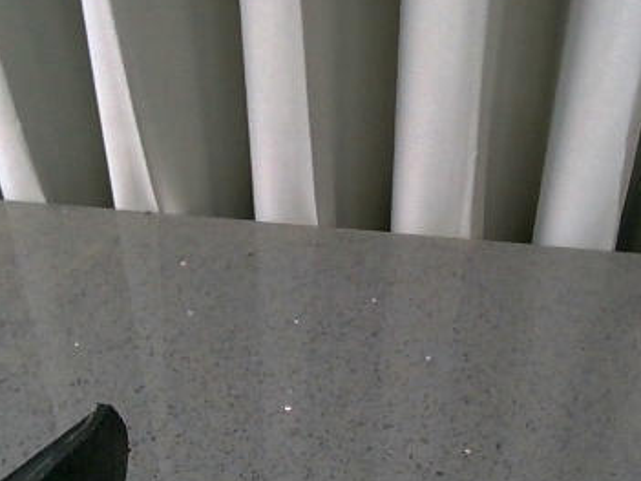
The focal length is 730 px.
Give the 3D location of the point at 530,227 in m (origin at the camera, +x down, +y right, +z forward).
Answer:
(-0.012, 0.199, 0.685)

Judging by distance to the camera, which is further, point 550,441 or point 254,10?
point 254,10

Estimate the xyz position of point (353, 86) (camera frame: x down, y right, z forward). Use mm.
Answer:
(-132, 29, 636)

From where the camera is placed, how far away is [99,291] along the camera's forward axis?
588 millimetres

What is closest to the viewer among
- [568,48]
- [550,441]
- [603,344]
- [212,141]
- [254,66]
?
[550,441]

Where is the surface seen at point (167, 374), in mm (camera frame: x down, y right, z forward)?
(90, -104, 494)

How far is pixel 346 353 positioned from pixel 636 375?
201 mm

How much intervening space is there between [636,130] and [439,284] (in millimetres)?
204

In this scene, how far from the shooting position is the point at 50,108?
2.279 ft

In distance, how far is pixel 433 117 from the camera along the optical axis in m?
0.612

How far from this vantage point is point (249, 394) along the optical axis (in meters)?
0.474

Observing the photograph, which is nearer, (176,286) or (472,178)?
(176,286)

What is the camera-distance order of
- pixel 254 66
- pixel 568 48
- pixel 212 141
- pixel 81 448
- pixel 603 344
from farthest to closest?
pixel 212 141, pixel 254 66, pixel 568 48, pixel 603 344, pixel 81 448

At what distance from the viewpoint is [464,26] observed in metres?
0.567

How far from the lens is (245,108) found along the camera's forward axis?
2.249 ft

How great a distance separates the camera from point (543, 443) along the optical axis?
0.432 m

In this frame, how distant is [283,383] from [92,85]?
375 millimetres

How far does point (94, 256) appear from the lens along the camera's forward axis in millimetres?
636

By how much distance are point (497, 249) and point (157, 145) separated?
12.54 inches

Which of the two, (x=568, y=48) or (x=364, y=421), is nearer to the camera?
(x=364, y=421)

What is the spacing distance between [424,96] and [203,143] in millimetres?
212

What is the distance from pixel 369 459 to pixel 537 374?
144 mm

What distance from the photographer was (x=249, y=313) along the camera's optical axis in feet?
1.835
